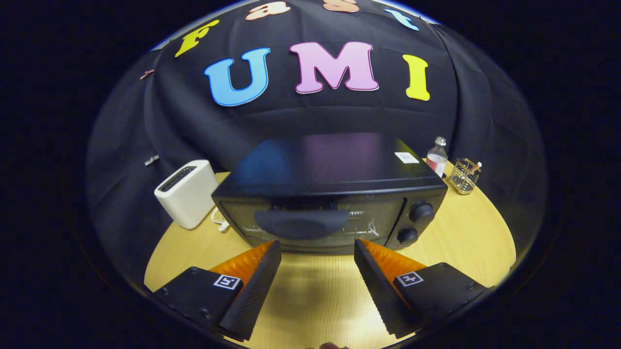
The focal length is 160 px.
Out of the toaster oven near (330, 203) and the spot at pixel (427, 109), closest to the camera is the toaster oven near (330, 203).
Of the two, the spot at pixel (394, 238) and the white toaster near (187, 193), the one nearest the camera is the spot at pixel (394, 238).
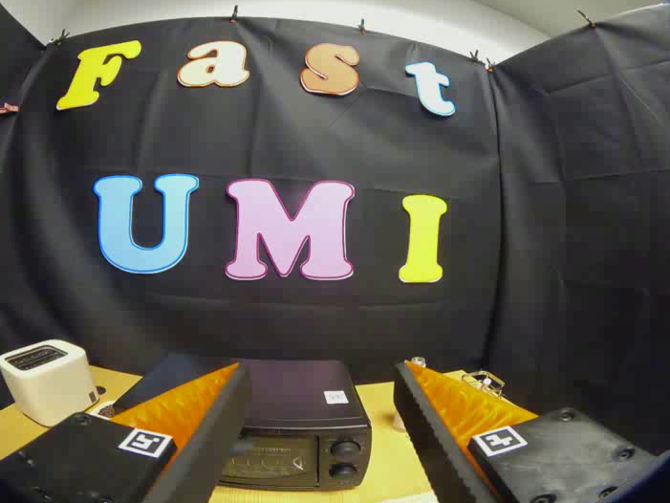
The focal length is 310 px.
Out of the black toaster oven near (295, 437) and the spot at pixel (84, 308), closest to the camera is the black toaster oven near (295, 437).
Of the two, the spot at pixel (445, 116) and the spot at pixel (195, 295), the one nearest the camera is the spot at pixel (195, 295).
